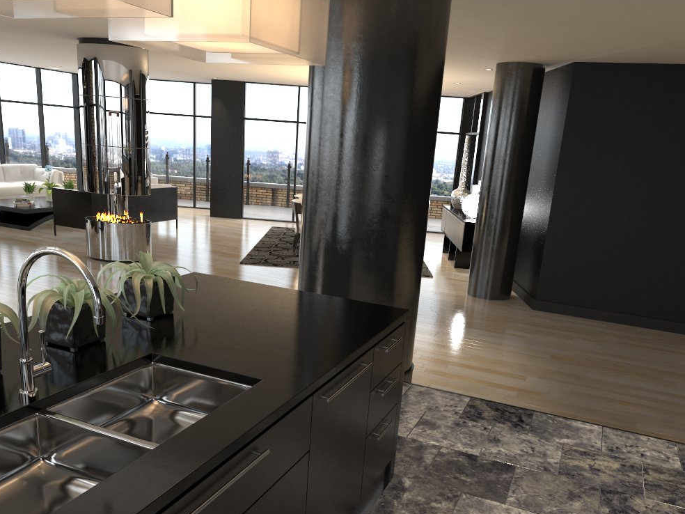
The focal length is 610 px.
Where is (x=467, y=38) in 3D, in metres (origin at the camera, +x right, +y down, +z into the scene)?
(1.14, -1.98, 5.85)

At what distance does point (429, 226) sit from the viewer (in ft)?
43.2

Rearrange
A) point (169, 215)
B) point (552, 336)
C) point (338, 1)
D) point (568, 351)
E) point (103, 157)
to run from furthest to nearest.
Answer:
point (169, 215)
point (103, 157)
point (552, 336)
point (568, 351)
point (338, 1)

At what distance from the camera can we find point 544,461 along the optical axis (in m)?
3.17

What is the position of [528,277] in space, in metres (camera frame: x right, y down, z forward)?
(2.30, 0.26, 7.60)

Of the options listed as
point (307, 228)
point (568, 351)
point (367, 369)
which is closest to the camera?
point (367, 369)

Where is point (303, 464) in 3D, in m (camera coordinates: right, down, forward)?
(-0.12, 0.64, 1.86)

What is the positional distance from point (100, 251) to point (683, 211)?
6.96 m

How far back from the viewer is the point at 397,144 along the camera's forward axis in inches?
152

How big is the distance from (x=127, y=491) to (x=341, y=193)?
2.81 metres

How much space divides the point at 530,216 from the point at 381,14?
4.71m

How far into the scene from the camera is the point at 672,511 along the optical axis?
109 inches

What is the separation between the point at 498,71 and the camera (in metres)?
7.31

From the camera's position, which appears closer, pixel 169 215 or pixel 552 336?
pixel 552 336

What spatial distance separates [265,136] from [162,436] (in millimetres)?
11543

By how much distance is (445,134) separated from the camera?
42.0ft

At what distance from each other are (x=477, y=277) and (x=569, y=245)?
116cm

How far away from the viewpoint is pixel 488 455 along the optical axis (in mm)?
3186

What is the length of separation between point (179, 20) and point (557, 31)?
4.07 metres

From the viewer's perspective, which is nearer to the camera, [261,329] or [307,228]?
[261,329]

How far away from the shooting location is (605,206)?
6.82 metres

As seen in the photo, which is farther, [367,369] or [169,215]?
[169,215]

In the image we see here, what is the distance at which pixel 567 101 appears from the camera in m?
6.85
